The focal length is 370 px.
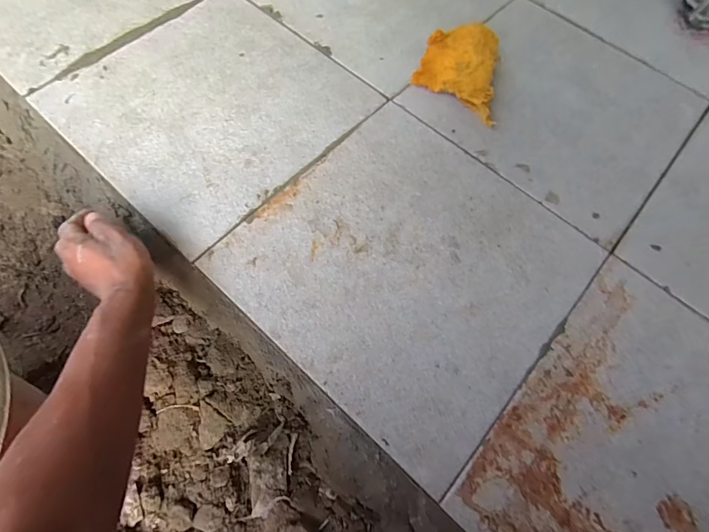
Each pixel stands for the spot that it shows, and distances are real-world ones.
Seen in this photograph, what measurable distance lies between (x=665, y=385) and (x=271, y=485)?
48.6 cm

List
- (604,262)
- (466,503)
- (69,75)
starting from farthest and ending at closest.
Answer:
(69,75) > (604,262) > (466,503)

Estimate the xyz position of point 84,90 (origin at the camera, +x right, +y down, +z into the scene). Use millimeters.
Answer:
(-427, -277, 591)

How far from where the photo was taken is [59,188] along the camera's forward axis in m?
0.594

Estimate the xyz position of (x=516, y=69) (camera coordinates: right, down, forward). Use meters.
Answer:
(0.287, -0.348, 0.663)

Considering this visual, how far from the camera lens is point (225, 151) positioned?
555 mm

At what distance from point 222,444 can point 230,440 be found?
0.011 m

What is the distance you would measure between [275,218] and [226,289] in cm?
11.6

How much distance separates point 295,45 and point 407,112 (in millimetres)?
239

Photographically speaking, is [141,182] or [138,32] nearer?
[141,182]

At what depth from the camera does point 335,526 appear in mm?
443

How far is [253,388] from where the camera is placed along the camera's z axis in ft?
1.584

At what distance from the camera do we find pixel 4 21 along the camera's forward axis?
0.642 meters

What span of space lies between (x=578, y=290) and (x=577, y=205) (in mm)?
135

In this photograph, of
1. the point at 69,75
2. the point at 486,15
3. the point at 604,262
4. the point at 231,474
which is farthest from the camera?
the point at 486,15

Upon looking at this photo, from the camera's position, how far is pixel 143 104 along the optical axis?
58.3 cm

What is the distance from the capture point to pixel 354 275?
485 millimetres

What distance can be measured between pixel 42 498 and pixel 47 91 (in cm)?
61.4

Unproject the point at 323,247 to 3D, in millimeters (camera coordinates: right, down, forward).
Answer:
(-42, -25, 500)

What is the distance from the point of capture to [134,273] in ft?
1.318

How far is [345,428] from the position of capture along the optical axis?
1.398 feet

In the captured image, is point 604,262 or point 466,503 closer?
point 466,503
